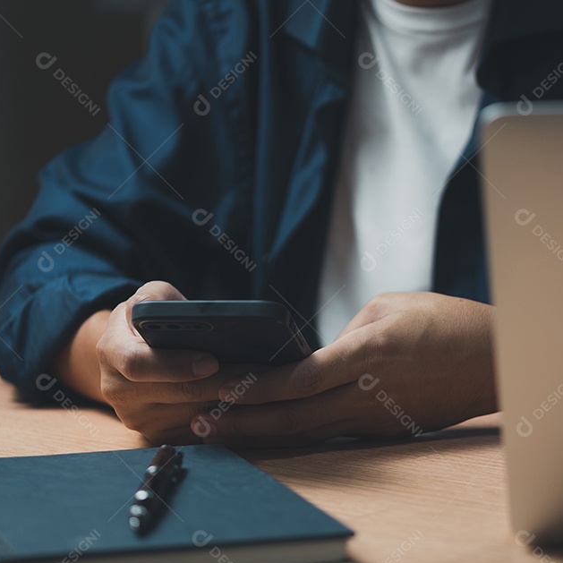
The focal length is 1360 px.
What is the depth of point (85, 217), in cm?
125.1
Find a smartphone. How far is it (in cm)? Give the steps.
Position in the image: (223, 329)
Opposite edges: (132, 318), (306, 341)
Size in pixels = √((306 − 132)² + (341 − 318)²) = 176 px
Real size ≈ 11.3 cm
Distance = focal length × real size ÷ size in pixels = 1360 × 11.3 ÷ 176 = 87.3 cm
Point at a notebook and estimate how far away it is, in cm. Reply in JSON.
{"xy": [92, 526], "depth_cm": 71.1}
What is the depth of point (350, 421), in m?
0.966
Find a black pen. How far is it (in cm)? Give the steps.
Position in the image: (155, 489)
Opposite edges: (136, 533), (174, 448)
Size in pixels = √((174 − 136)² + (533 − 448)²) = 93 px
Real size ≈ 5.2 cm
Distance = focal length × real size ÷ size in pixels = 1360 × 5.2 ÷ 93 = 76.0 cm
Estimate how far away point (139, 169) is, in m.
1.304
